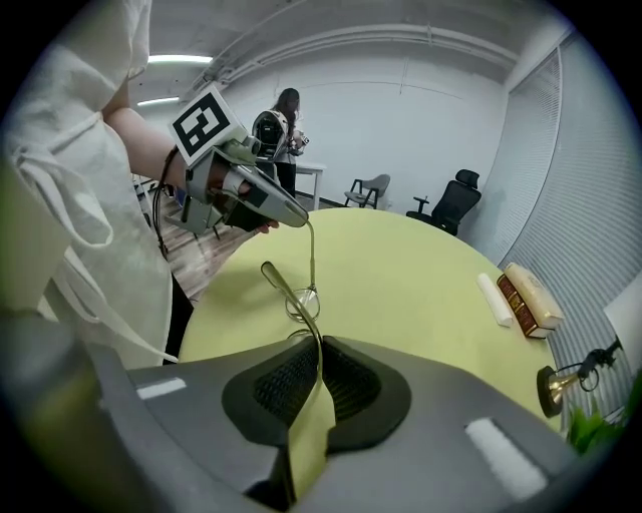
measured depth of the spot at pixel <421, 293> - 11 in.
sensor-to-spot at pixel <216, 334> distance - 7 in.
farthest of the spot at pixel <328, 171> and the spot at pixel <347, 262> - The spot at pixel <328, 171>.
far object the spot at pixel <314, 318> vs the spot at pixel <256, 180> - The spot at pixel <314, 318>.
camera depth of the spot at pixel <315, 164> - 59 in.
